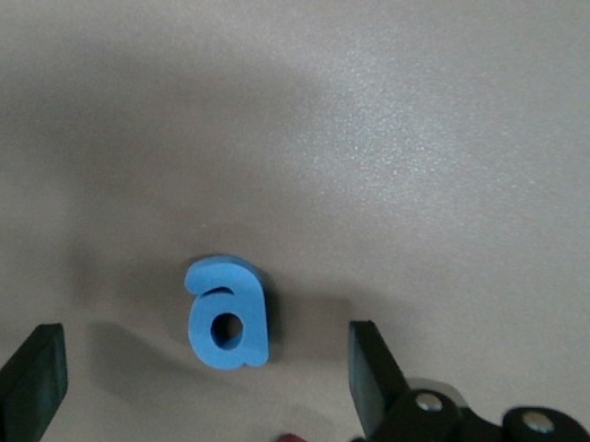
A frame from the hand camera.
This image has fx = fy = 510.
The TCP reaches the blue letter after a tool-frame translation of 0.6 cm right, 2.2 cm up and 1.2 cm back.
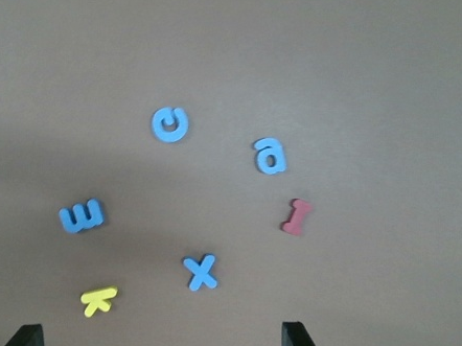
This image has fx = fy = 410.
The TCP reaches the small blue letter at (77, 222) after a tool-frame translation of 8.9 cm left, 0.0 cm up and 20.5 cm forward.
